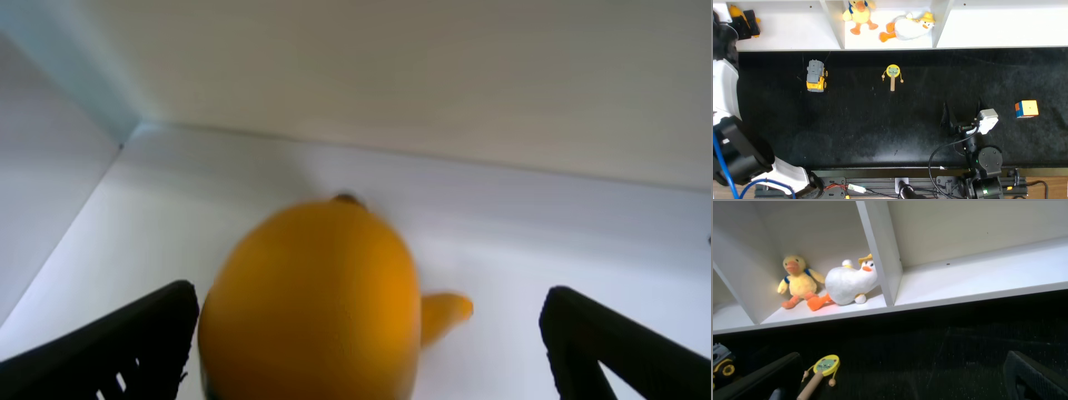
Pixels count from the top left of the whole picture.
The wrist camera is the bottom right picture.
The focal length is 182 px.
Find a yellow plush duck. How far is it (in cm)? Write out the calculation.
Pixel: (797, 278)
Edges: (781, 280), (816, 286)
Apparent size = √((816 − 781)² + (286 − 280)²) = 36 px
Physical size ≈ 8.9 cm
Distance = focal length × physical size ÷ apparent size = 182 × 8.9 ÷ 36 = 45.0 cm
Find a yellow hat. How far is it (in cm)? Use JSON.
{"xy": [865, 259], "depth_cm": 35.3}
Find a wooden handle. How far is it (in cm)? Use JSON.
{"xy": [811, 385], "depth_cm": 30.2}
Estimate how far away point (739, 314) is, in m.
0.481
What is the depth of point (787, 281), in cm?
46.2
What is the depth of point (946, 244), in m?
0.443
